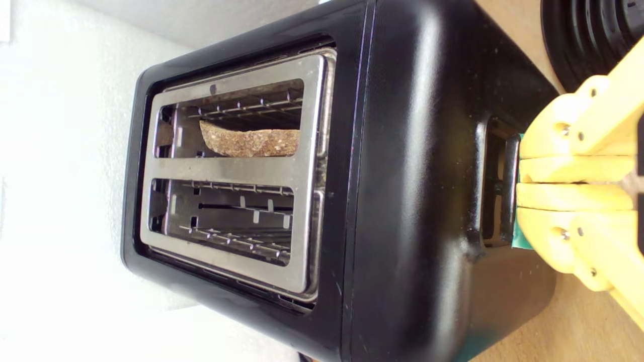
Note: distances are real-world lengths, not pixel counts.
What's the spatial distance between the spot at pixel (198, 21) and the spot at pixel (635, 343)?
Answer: ~60.7 cm.
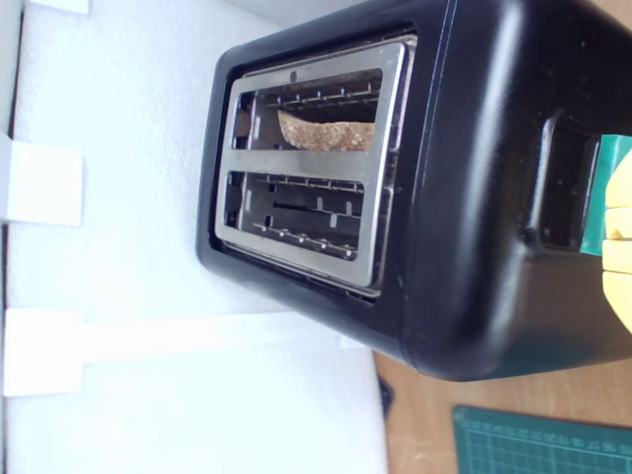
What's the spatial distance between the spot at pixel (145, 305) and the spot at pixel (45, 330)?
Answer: ~8.1 cm.
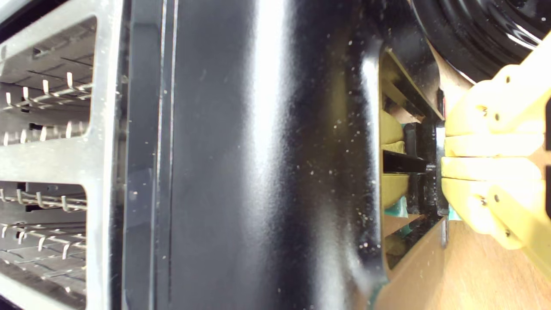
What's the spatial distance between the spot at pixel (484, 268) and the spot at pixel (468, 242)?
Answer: ~2.0 cm.
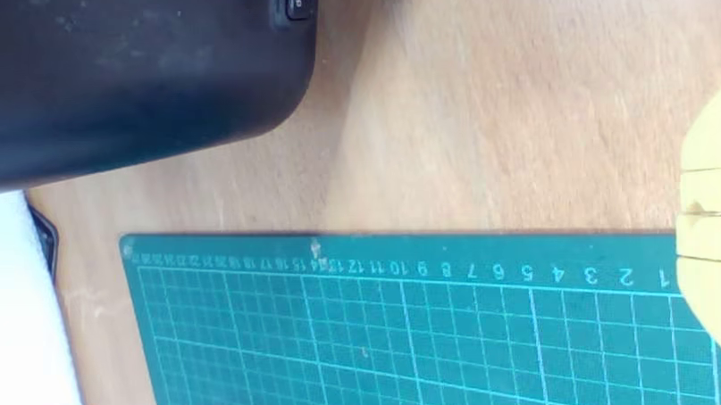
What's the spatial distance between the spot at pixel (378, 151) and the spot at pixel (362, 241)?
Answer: ~4.9 cm.
